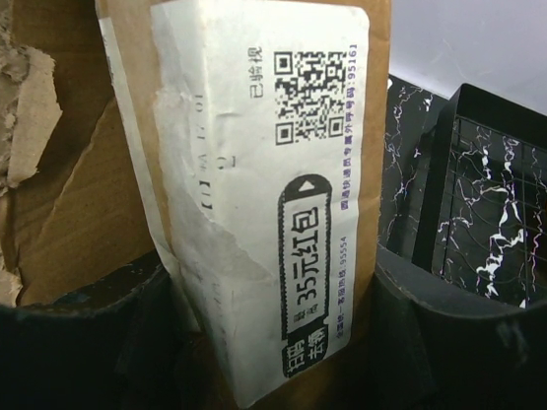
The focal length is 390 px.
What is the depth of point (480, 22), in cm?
50.6
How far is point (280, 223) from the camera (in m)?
0.073
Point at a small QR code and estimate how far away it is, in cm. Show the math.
Position in the image: (308, 77)
Opposite edges: (310, 52), (310, 140)
Span in the image = 140 − 52 = 88 px
Actual span ≈ 1.5 cm
Distance = focal length × actual span ÷ span in the image = 390 × 1.5 ÷ 88 = 6.6 cm
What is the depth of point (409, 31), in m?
0.554
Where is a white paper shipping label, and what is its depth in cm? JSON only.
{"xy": [258, 106], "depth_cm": 6.4}
